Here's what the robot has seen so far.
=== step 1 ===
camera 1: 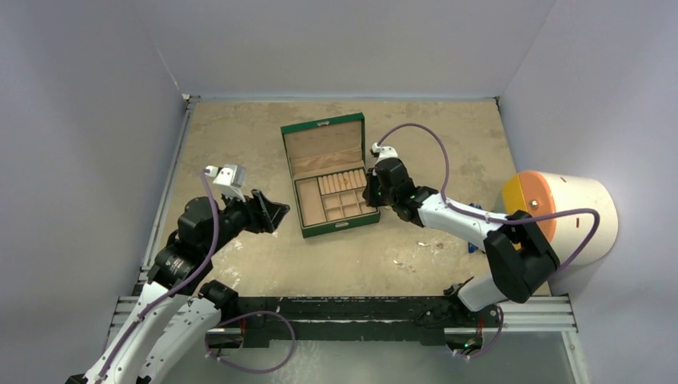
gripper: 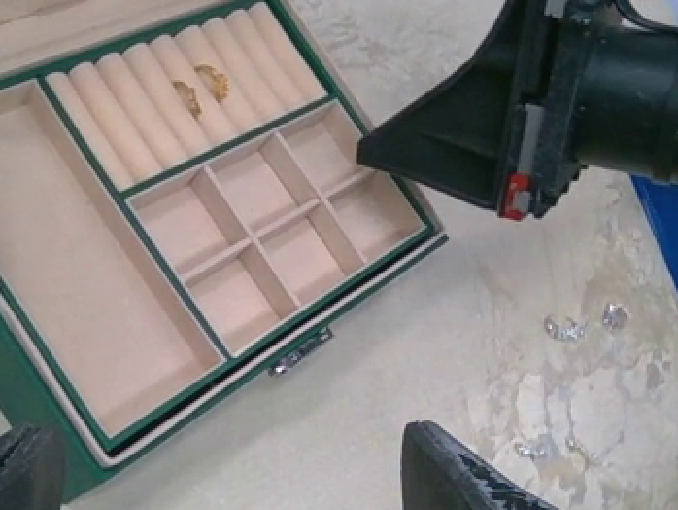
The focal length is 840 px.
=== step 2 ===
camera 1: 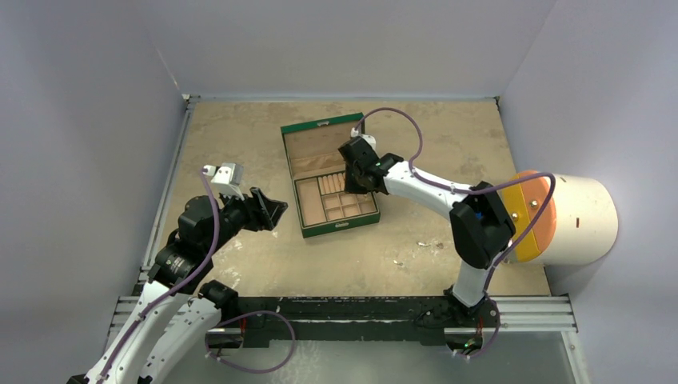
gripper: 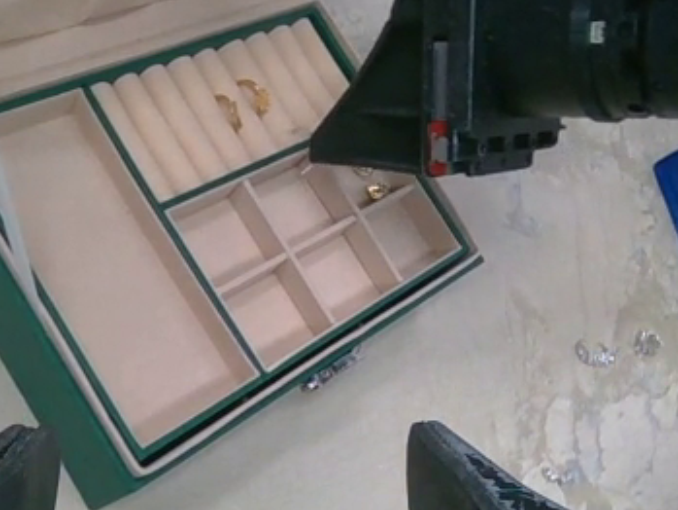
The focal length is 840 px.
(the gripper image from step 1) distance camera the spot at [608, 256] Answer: 61.0 cm
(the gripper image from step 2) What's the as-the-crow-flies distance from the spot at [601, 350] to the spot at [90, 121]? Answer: 36.2 cm
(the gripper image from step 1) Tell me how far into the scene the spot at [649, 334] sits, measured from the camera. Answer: 60.1 cm
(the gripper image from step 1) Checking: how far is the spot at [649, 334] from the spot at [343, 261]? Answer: 28.7 cm
